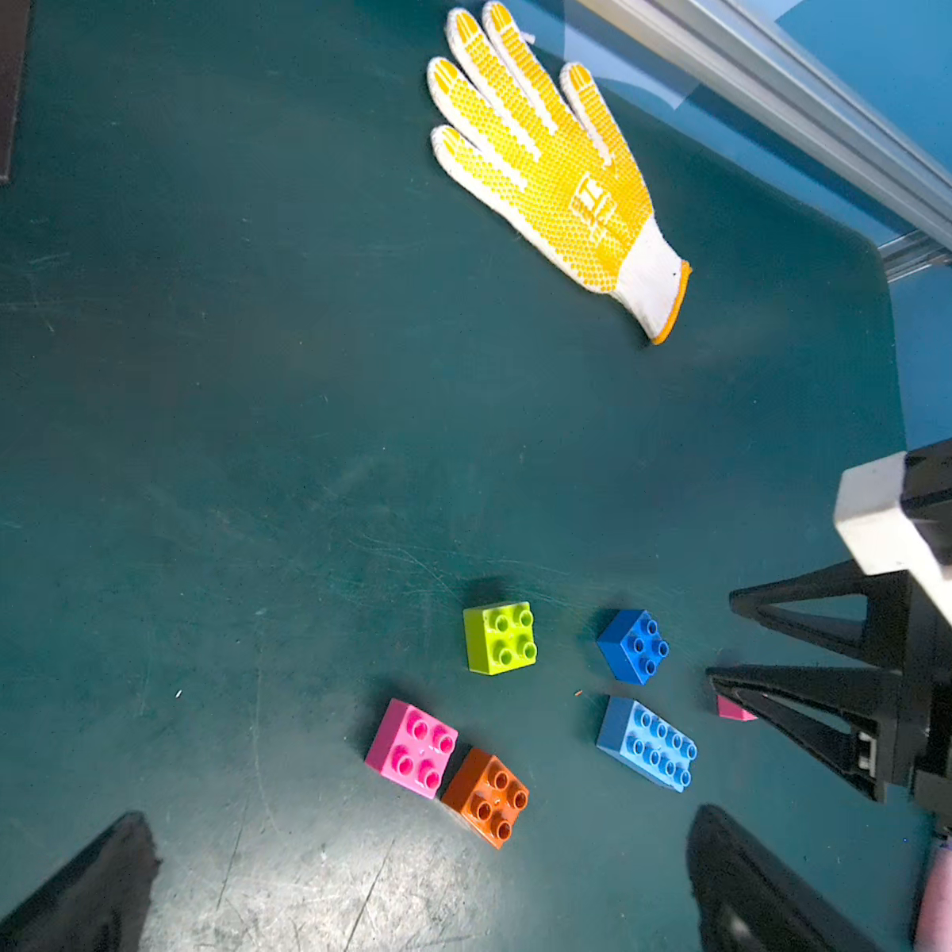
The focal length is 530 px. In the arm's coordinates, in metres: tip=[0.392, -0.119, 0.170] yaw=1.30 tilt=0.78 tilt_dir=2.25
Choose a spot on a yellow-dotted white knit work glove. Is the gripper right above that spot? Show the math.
Yellow-dotted white knit work glove: pixel (554, 164)
Spot straight below the gripper: (244, 666)
Offset right in the picture ≈ 0.172 m
Offset up in the picture ≈ 0.273 m
Picture right, in the arm's axes = (cos(yaw), sin(yaw)) = (cos(1.30), sin(1.30)) = (0.267, 0.964)
Picture up, in the arm's axes = (-sin(yaw), cos(yaw)) = (-0.964, 0.267)
Move = offset right × picture right + offset up × picture up = 0.172 × (0.267, 0.964) + 0.273 × (-0.964, 0.267) = (-0.217, 0.239) m
Goal = tip + move = (0.392, -0.119) + (-0.217, 0.239) = (0.175, 0.120) m
Length of the move = √((-0.217)² + 0.239²) = 0.323 m
Lined up (within 0.02 m)? 0.323 ≥ 0.02, so no
